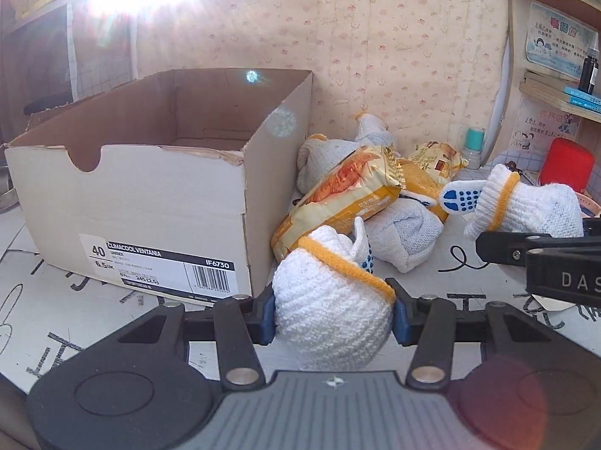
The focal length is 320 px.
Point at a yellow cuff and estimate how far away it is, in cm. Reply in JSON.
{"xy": [346, 268], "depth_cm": 11.3}
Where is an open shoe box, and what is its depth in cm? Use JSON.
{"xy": [140, 192], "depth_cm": 15.6}
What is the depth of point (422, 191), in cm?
28.9
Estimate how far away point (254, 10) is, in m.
0.37
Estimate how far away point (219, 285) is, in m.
0.19
